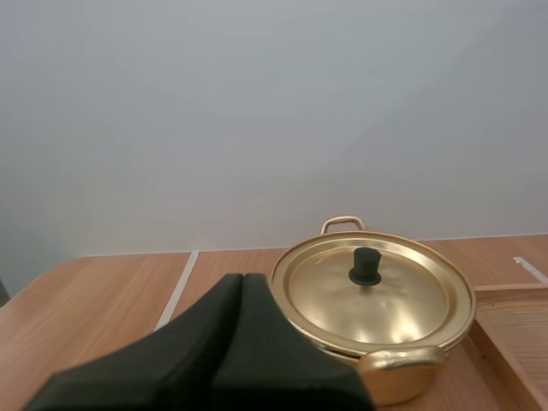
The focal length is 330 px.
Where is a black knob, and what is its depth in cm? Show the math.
Pixel: (364, 274)
Opposite edges: (364, 247), (364, 285)
Size in pixels = 285 - 247 = 38 px
Actual size ≈ 3.2 cm
Depth = focal length * actual size / size in pixels = 330 * 3.2 / 38 = 27.8 cm
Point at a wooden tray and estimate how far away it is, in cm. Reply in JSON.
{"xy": [509, 333], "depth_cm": 31.0}
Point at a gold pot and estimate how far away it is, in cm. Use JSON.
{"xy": [379, 301], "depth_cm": 26.3}
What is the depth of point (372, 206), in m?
0.487
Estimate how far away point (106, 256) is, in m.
0.518
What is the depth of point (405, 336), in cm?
23.6
